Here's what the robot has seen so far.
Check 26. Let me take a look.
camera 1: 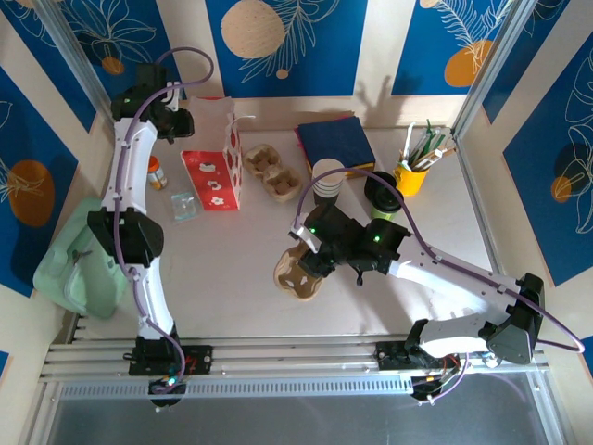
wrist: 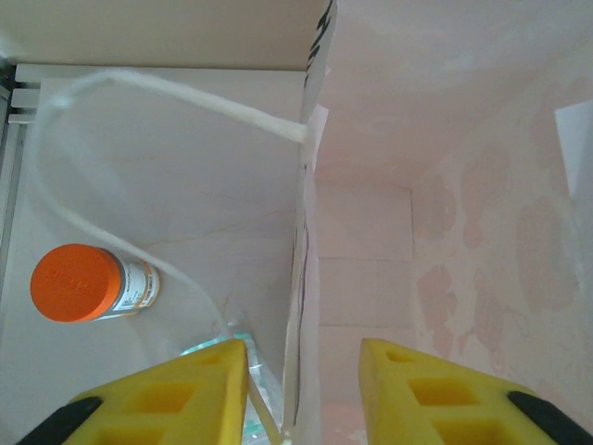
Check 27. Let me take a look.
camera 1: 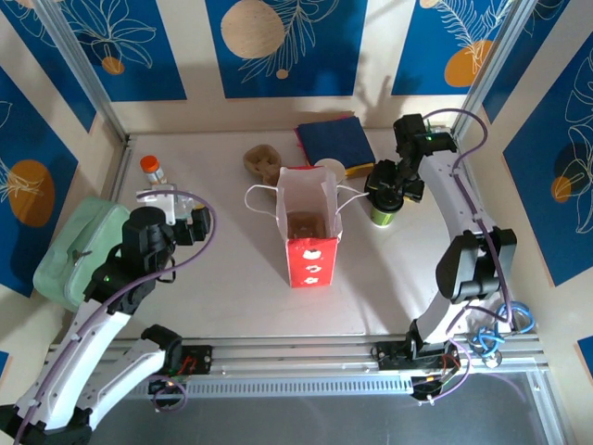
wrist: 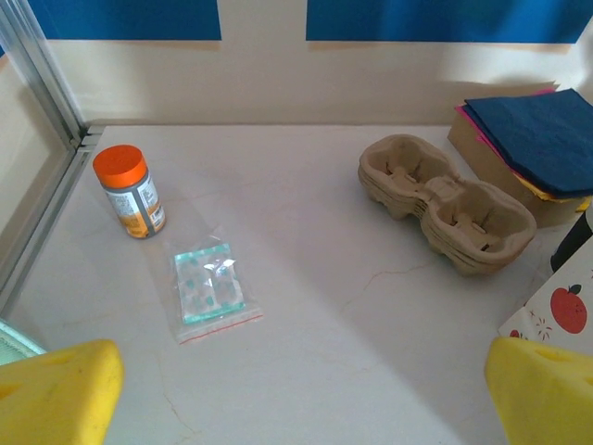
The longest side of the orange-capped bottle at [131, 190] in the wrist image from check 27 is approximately 116 mm.
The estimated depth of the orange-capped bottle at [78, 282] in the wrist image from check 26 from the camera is 237 mm.
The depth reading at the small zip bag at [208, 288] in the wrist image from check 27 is 411 mm.
